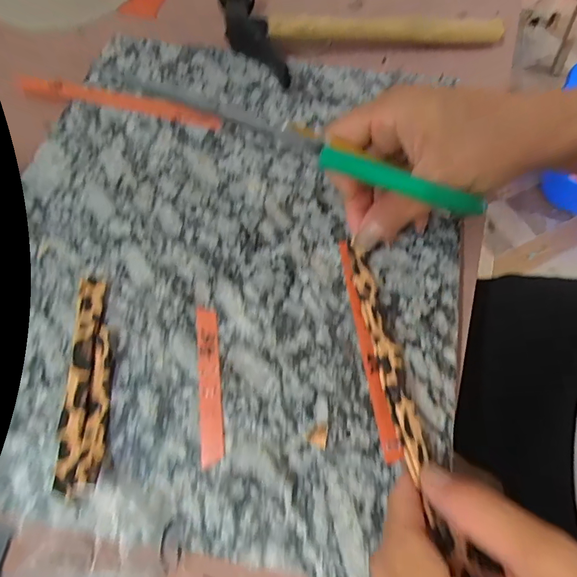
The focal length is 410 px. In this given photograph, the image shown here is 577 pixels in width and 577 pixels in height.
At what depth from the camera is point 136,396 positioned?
222mm

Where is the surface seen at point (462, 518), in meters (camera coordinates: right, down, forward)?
(0.069, 0.091, 0.162)

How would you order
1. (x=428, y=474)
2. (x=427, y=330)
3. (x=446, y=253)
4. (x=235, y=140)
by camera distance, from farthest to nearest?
(x=235, y=140) > (x=446, y=253) > (x=427, y=330) > (x=428, y=474)

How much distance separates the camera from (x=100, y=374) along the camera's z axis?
22.3 centimetres

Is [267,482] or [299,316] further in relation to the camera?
[299,316]

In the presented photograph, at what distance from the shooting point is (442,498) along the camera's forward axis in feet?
0.561

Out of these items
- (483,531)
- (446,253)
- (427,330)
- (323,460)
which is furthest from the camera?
(446,253)

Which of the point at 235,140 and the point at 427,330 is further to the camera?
the point at 235,140

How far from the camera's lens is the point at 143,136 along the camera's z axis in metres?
0.306

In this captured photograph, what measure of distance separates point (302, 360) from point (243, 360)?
3.4 centimetres

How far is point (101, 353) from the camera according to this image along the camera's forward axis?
0.743ft

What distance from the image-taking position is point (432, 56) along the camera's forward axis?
0.372 metres

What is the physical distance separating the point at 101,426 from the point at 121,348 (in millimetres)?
43

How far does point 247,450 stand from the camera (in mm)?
210

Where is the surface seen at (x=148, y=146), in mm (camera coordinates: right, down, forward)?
(-103, -105, 302)

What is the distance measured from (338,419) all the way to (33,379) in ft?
0.552

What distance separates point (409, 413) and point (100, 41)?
40.7 centimetres

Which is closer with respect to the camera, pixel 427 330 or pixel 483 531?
pixel 483 531

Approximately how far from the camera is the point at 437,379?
0.227m

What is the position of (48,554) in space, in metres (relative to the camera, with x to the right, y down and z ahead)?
(-0.108, 0.120, 0.184)

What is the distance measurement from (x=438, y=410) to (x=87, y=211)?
25.2 centimetres

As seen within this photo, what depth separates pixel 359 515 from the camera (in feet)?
0.651

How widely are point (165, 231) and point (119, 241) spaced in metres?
0.030
